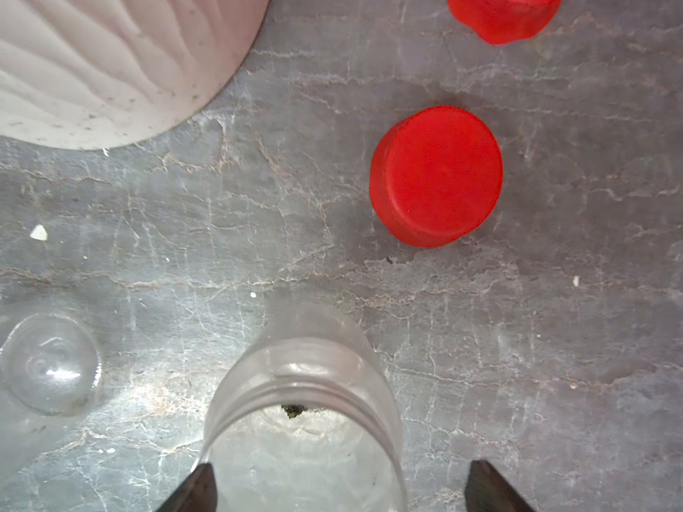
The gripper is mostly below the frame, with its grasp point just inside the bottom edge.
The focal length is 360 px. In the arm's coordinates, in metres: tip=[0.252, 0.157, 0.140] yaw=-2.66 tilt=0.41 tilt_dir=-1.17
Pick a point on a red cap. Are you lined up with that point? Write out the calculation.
Red cap: pixel (435, 169)
Where the gripper would land: (333, 358)
Error right in the image: about 0.052 m
Error up in the image: about 0.100 m
Image right, in the arm's axes = (cos(yaw), sin(yaw)) = (cos(-2.66), sin(-2.66)) = (-0.886, -0.463)
Image up, in the arm's axes = (-sin(yaw), cos(yaw)) = (0.463, -0.886)
Move = error right * image right + error up * image up = 0.052 * (-0.886, -0.463) + 0.100 * (0.463, -0.886) = (0.000, -0.113) m
New position = tip + move = (0.252, 0.157) + (0.000, -0.113) = (0.252, 0.044) m
Length of the move = sqrt(0.000^2 + (-0.113)^2) = 0.113 m
Lined up (within 0.02 m)? 0.113 >= 0.02, so no
